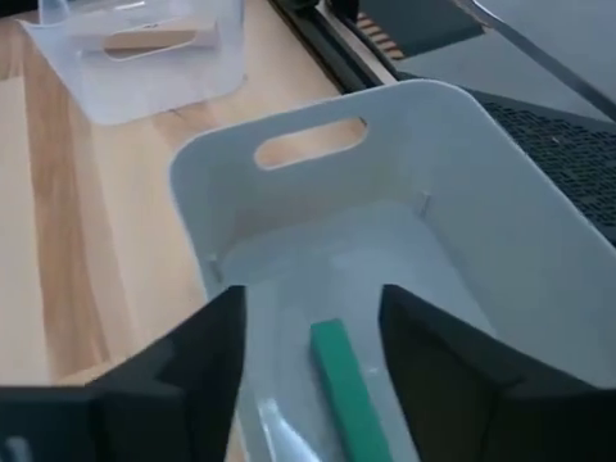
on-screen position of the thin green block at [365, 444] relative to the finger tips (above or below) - Below.
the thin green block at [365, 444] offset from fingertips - Right by 2.5 cm, down by 8.0 cm and forward by 2.6 cm.
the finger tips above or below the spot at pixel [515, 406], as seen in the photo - Above.
